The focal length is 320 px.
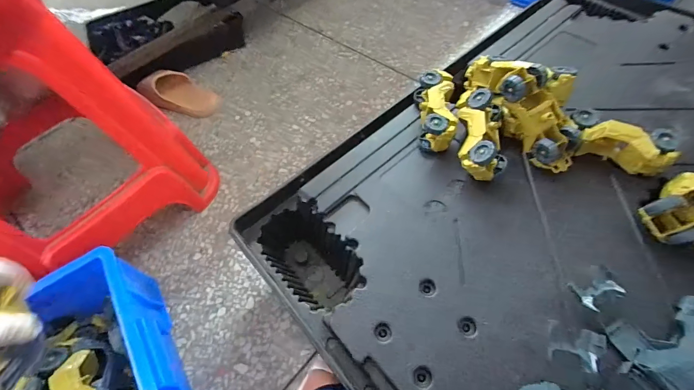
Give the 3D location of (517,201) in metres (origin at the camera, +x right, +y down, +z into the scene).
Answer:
(0.265, 0.010, 0.501)

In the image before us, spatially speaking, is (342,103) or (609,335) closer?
(609,335)

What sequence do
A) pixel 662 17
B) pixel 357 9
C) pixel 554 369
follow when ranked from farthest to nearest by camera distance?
pixel 357 9
pixel 662 17
pixel 554 369

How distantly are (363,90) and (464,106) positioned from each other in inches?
14.11

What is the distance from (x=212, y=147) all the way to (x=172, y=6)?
1.891 feet

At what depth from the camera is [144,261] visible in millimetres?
647

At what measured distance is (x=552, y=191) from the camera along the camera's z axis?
534mm

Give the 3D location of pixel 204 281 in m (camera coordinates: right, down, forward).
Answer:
(-0.276, 0.166, 0.621)

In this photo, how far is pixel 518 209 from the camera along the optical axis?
49.4 centimetres

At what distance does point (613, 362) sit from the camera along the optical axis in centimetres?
35.6

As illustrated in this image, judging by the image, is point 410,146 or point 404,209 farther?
point 410,146

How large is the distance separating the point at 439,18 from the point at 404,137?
1.909 ft

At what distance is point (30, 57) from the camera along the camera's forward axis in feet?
1.335

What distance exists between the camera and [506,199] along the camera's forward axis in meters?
0.504

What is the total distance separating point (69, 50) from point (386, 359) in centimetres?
59.8

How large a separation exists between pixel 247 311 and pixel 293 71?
0.658 meters

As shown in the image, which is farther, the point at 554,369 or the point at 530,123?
the point at 530,123

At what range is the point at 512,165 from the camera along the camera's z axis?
1.775ft

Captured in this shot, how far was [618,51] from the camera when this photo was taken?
0.688m

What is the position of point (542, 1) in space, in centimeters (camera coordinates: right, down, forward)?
(46.5, -46.0, 76.6)

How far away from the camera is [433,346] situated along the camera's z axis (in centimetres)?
41.7

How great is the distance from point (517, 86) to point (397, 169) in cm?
22.2

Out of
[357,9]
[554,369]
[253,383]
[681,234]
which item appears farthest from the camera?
[357,9]
